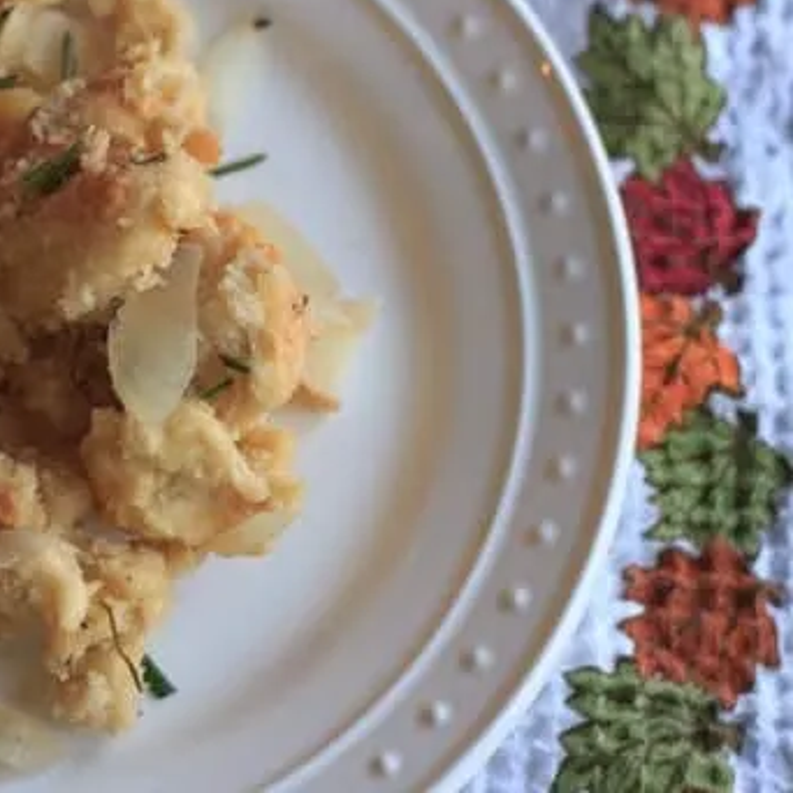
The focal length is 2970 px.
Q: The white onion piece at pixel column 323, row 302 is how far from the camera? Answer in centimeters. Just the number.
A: 60.3
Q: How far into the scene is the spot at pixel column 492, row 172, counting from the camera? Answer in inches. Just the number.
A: 24.1
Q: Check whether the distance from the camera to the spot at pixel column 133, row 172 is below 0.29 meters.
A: No.
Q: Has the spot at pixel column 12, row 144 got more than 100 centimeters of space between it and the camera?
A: No.
